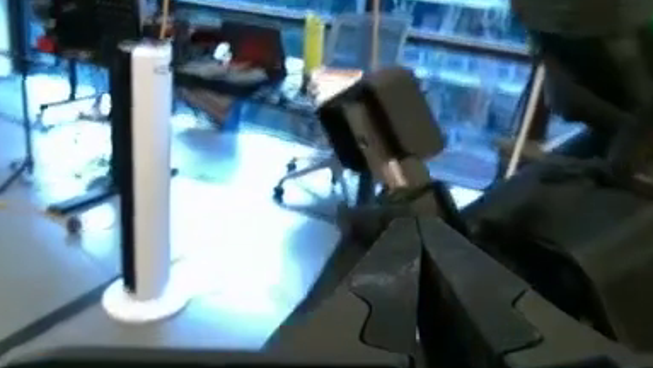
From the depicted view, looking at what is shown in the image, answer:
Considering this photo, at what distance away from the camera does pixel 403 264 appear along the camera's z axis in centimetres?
8.2

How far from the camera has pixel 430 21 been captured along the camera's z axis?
10.331 feet

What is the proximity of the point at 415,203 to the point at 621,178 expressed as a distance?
8.1cm

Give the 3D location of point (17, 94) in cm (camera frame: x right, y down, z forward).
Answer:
(-207.6, -61.0, 383.3)

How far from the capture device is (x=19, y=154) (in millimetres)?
3012

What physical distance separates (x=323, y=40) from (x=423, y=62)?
3.688 feet

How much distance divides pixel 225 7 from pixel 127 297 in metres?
2.283

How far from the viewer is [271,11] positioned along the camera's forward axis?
3474 mm

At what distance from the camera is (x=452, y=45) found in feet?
10.272

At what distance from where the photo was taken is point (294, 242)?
2.373 meters

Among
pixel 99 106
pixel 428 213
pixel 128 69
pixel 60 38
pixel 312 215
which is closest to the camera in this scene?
pixel 428 213

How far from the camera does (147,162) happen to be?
175.5 cm

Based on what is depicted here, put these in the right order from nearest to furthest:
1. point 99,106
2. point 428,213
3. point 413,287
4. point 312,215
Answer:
point 413,287 < point 428,213 < point 312,215 < point 99,106

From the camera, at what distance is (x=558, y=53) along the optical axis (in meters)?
0.207

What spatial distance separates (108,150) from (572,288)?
3.229m

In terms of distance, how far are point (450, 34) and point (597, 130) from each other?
3090 millimetres

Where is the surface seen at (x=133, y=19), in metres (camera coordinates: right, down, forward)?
(-0.682, -0.587, 1.979)

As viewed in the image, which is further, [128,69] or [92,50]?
[92,50]

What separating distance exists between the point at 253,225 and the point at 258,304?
585mm

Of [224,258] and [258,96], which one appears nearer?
[258,96]

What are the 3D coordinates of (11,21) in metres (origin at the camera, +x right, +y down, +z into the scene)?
(-2.097, -1.090, 3.753)

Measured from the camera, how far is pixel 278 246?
92.50 inches

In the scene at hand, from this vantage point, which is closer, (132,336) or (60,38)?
(132,336)
